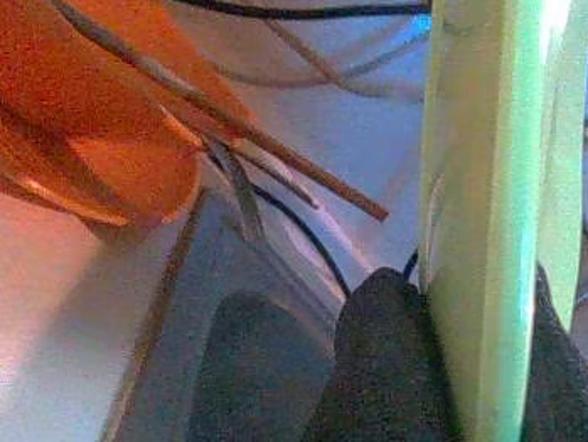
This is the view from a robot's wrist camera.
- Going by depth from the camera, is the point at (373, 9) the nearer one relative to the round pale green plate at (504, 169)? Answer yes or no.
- No.
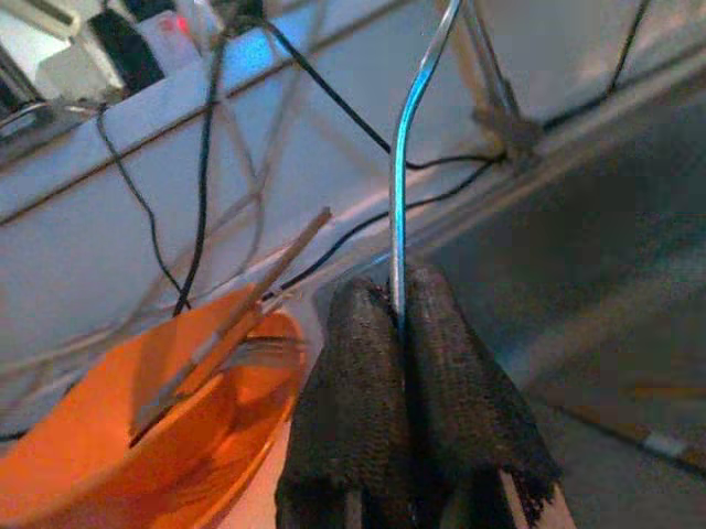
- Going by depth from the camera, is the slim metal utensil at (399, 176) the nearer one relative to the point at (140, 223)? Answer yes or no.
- Yes.
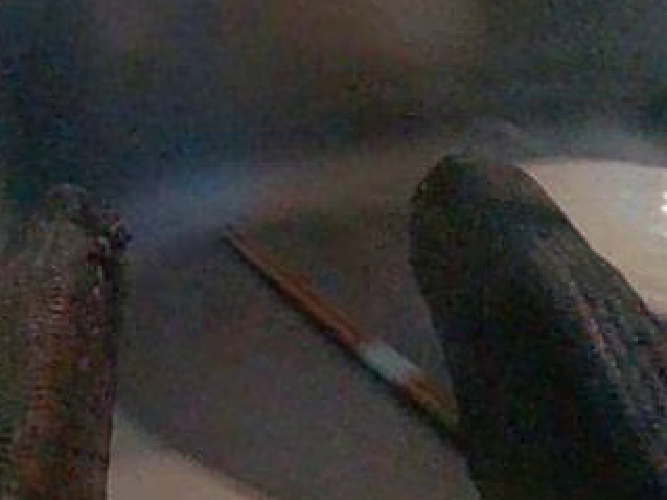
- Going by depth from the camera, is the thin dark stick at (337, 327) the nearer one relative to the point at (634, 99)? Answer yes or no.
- Yes.
